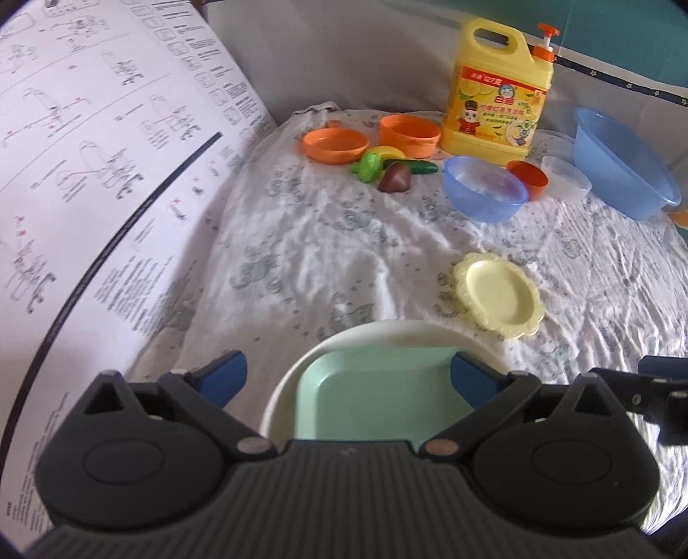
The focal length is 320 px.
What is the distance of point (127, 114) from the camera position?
28.6cm

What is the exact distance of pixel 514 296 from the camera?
0.279 meters

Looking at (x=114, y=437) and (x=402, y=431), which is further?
(x=402, y=431)

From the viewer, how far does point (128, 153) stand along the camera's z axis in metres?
0.283

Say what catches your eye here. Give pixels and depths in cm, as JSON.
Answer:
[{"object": "green tray", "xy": [379, 400], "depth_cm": 20.8}]

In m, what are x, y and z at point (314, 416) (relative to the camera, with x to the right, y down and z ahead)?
(-0.022, 0.094, 0.199)

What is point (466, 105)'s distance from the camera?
0.397 m

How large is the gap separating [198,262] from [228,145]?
0.213 m

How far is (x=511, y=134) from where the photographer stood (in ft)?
1.341

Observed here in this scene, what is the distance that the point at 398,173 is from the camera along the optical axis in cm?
36.9

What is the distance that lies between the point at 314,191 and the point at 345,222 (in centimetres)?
6.8

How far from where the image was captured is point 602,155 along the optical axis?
1.211ft

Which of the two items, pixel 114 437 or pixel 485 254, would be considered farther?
pixel 485 254

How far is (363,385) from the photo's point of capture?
215mm

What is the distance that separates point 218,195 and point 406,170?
9.62 inches

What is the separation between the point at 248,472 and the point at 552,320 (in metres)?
0.301

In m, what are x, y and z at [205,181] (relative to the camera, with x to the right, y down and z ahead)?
(-0.184, -0.123, 0.375)

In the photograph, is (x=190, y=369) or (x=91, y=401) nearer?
(x=91, y=401)
